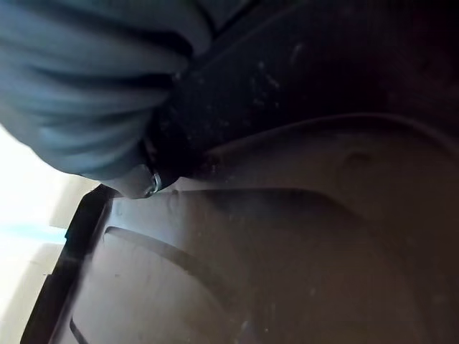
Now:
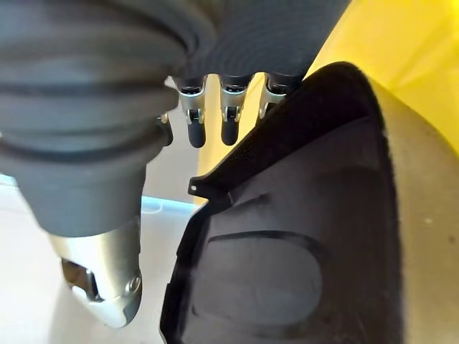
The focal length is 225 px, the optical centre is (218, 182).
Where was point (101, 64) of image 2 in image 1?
moved
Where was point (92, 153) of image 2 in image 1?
moved
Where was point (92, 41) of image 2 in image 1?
moved
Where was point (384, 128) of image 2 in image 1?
moved
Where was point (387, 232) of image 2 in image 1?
on the gripper
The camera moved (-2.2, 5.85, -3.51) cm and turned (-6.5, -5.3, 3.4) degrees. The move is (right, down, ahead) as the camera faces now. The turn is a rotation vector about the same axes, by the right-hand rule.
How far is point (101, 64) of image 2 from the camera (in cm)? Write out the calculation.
In image 1: it moved, so can't triangulate
Depth ≈ 4.1 cm
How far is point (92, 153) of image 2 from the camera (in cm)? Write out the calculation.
In image 1: it moved, so can't triangulate
Depth ≈ 5.0 cm
